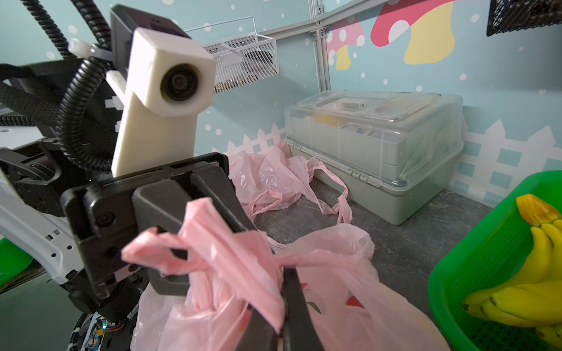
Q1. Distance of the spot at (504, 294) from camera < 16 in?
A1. Yes

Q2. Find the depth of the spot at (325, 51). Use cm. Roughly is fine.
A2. 72 cm from the camera.

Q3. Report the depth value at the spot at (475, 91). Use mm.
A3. About 405 mm.

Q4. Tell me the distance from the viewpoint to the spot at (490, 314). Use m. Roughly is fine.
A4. Approximately 0.23 m.

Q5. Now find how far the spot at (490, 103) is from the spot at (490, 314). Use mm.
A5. roughly 369 mm

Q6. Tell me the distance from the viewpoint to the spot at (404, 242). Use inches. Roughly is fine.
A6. I'd estimate 16 in.

